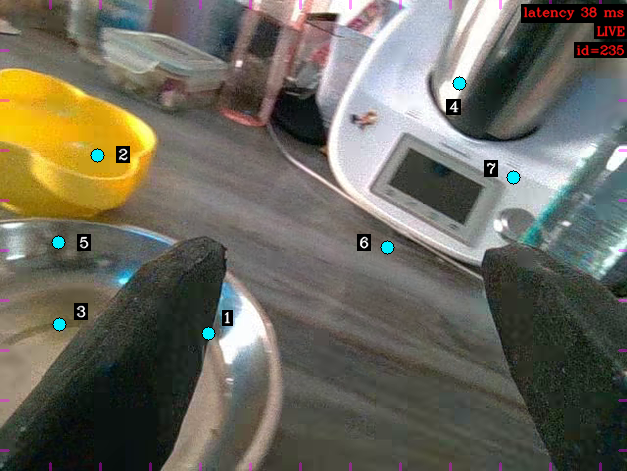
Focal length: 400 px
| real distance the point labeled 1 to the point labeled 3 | 12.3 cm |
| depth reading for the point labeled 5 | 18.9 cm |
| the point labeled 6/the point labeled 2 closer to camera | the point labeled 2 |
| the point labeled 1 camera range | 9.1 cm |
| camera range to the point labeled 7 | 42.6 cm |
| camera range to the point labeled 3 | 17.4 cm |
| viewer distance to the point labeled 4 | 44.1 cm |
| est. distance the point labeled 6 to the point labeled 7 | 16.2 cm |
